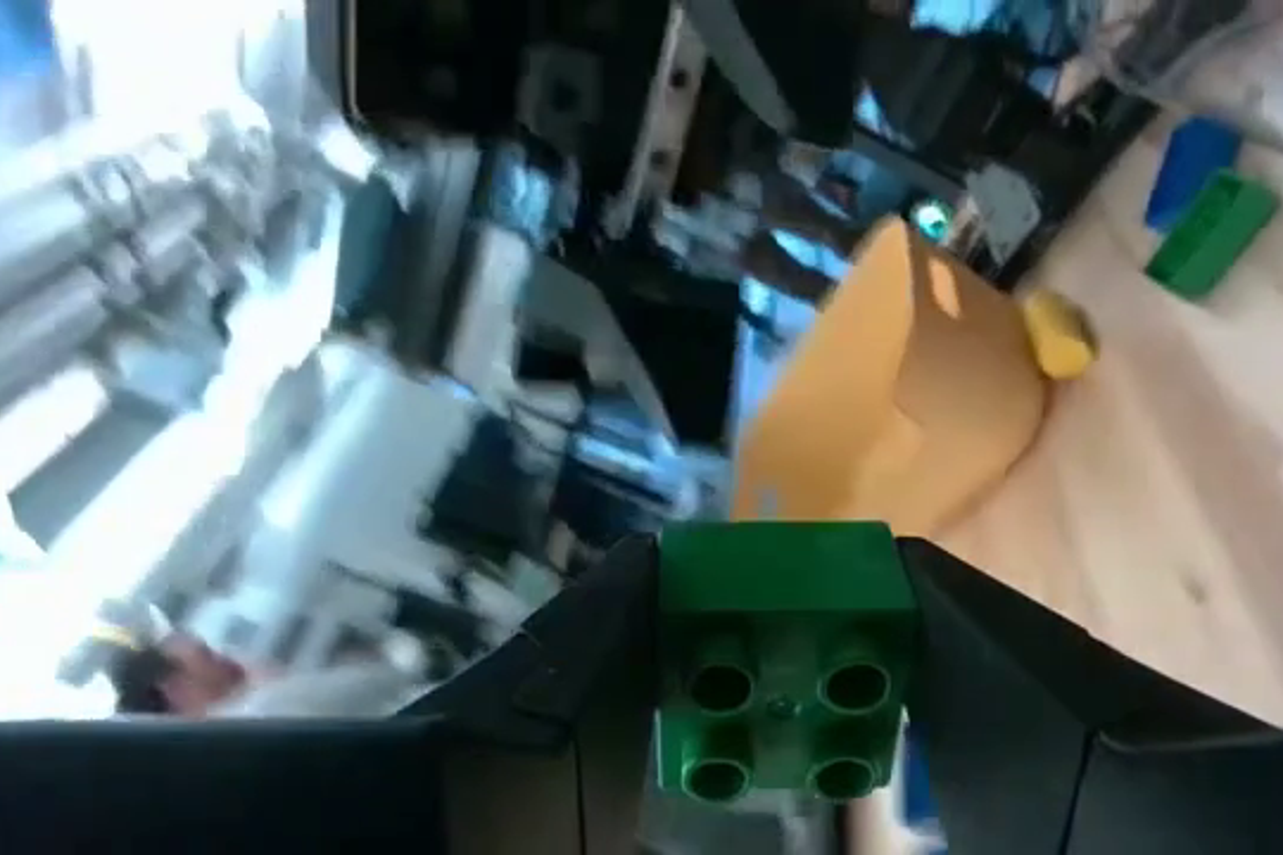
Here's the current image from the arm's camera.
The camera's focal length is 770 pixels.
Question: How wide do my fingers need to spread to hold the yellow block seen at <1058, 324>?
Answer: Around 3.6 cm

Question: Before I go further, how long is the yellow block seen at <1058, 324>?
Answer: Around 6.1 cm

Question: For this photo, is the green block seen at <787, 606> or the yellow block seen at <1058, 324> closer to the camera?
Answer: The green block

